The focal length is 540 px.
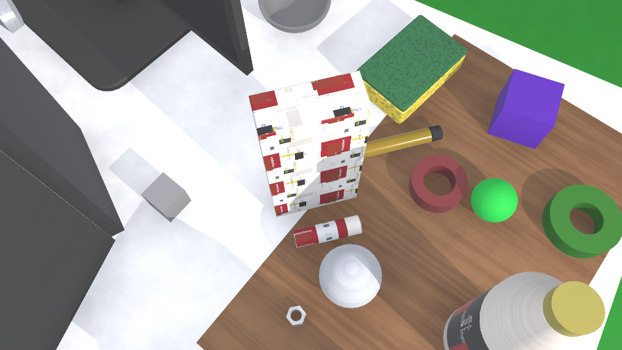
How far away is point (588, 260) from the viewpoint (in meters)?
0.516

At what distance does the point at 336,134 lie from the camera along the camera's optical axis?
0.398 m

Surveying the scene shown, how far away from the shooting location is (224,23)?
0.409 m

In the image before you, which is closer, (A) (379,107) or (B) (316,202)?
(B) (316,202)

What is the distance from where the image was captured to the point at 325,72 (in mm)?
601

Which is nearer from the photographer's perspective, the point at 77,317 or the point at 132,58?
the point at 77,317

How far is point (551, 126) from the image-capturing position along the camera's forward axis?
1.696 ft

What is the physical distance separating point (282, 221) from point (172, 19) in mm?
275

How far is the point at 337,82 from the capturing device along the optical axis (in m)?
0.385

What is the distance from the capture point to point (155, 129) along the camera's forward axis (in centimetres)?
57.6

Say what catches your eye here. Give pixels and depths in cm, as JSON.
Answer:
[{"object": "ball", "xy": [494, 200], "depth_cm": 49.7}, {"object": "sponge", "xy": [411, 68], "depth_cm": 56.2}]

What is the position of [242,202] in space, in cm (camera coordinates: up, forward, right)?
(-2.8, 54.3, -6.9)

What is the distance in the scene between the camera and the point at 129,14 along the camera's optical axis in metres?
0.622

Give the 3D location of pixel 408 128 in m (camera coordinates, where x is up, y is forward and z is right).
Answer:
(0.049, 0.572, 0.104)

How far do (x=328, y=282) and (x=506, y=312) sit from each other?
161 millimetres

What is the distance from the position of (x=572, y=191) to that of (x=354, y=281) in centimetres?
24.0

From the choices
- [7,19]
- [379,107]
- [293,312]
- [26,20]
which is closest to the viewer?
[7,19]

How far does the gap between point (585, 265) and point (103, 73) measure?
0.537m
